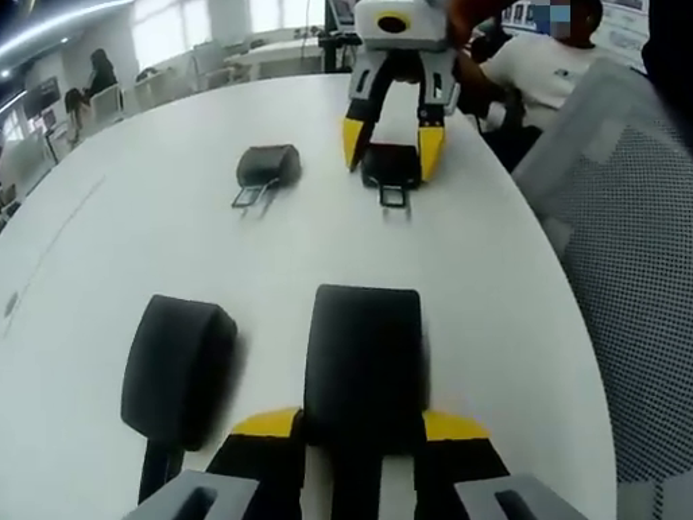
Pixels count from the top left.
the surface at column 170, row 303 depth value: 12.8 centimetres
further back: the surface at column 212, row 356 or the surface at column 352, row 372: The surface at column 212, row 356
depth to the surface at column 167, row 190: 25.6 centimetres
the surface at column 273, row 319 depth from viewpoint: 15.5 centimetres
the surface at column 212, row 356 / the surface at column 352, row 372 distance: 7.1 centimetres
viewer distance to the surface at column 364, row 226: 20.6 centimetres
